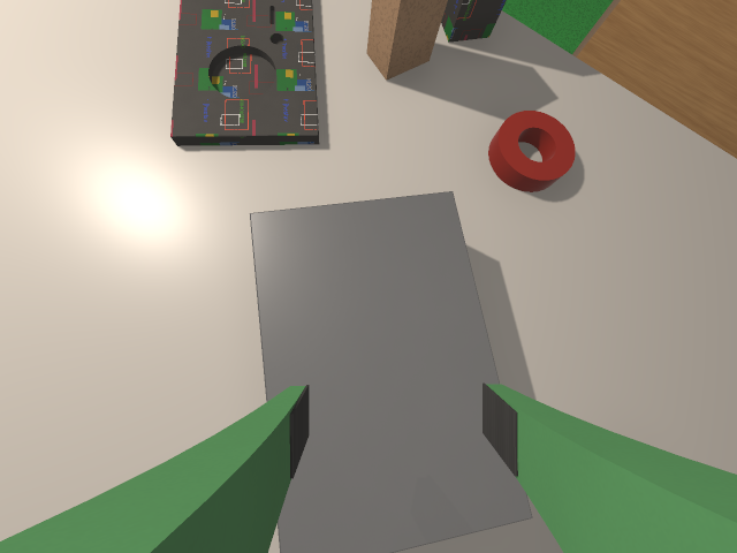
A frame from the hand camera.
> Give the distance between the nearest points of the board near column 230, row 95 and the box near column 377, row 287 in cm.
8.2 cm.
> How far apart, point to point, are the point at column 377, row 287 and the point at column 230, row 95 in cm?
21.1 cm.
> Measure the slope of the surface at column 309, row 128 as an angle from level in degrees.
1°.
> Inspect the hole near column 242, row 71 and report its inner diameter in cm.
5.3 cm.
